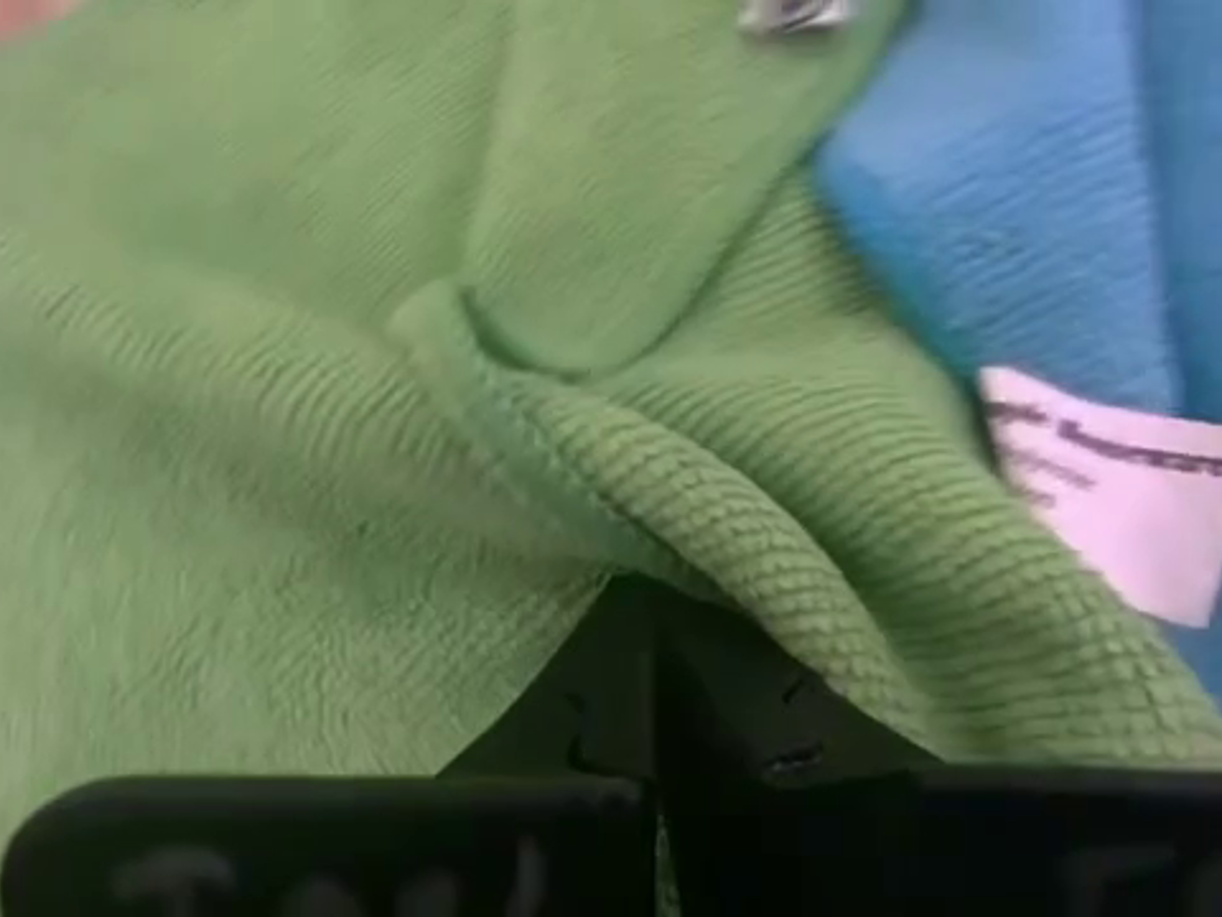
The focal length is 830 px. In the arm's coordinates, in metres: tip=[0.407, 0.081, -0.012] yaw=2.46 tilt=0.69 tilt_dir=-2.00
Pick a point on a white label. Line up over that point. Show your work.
White label: at (1118, 485)
Where the gripper would land: (642, 603)
Gap right in the picture ≈ 0.056 m
Gap up in the picture ≈ 0.011 m
Picture right, in the arm's axes = (cos(yaw), sin(yaw)) = (cos(2.46), sin(2.46)) = (-0.777, 0.630)
Picture up, in the arm's axes = (-sin(yaw), cos(yaw)) = (-0.630, -0.777)
Move = gap right · picture right + gap up · picture up = 0.056 · (-0.777, 0.630) + 0.011 · (-0.630, -0.777) = (-0.050, 0.027) m
New position = tip + move = (0.407, 0.081) + (-0.050, 0.027) = (0.357, 0.108) m
Distance to move = √((-0.050)² + 0.027²) = 0.057 m
Already lined up (within 0.02 m)? 0.057 ≥ 0.02, so no
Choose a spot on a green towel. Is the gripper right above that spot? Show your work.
Green towel: at (596, 520)
Where the gripper would land: (642, 603)
Gap right in the picture ≈ -0.003 m
Gap up in the picture ≈ 0.007 m
Picture right, in the arm's axes = (cos(yaw), sin(yaw)) = (cos(2.46), sin(2.46)) = (-0.777, 0.630)
Picture up, in the arm's axes = (-sin(yaw), cos(yaw)) = (-0.630, -0.777)
Move = gap right · picture right + gap up · picture up = -0.003 · (-0.777, 0.630) + 0.007 · (-0.630, -0.777) = (-0.002, -0.007) m
New position = tip + move = (0.407, 0.081) + (-0.002, -0.007) = (0.405, 0.074) m
Distance to move = √((-0.002)² + (-0.007)²) = 0.007 m
Lined up (within 0.02 m)? 0.007 < 0.02, so yes
